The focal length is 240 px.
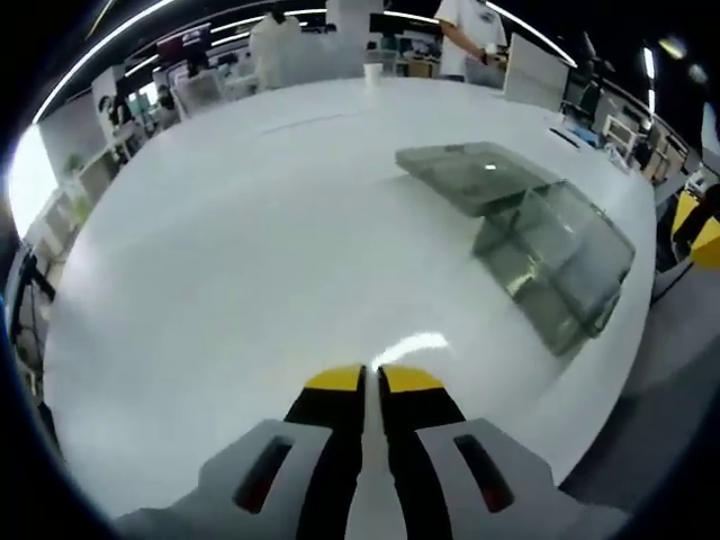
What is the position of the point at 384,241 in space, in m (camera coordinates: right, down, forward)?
(0.011, -0.016, 0.191)

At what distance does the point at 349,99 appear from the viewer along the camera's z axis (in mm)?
511

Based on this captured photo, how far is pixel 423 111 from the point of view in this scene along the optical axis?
17.37 inches

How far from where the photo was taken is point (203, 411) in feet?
0.329

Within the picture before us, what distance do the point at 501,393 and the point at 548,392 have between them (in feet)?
0.132

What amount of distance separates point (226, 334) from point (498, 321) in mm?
187

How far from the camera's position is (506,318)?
0.478ft

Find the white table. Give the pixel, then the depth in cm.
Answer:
[248, 248], 18.6 cm

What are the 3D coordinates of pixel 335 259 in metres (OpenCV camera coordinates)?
(-0.026, -0.002, 0.179)

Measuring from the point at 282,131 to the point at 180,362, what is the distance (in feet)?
1.289

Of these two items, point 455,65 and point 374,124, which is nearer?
point 374,124

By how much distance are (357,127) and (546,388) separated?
421mm

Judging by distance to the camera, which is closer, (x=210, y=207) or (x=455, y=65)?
(x=210, y=207)

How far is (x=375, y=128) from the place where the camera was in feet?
1.164

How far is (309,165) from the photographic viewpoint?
10.69 inches

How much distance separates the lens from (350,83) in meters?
0.714

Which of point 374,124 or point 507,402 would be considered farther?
point 374,124

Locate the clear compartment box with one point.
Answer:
(529,224)

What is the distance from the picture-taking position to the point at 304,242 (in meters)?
0.190
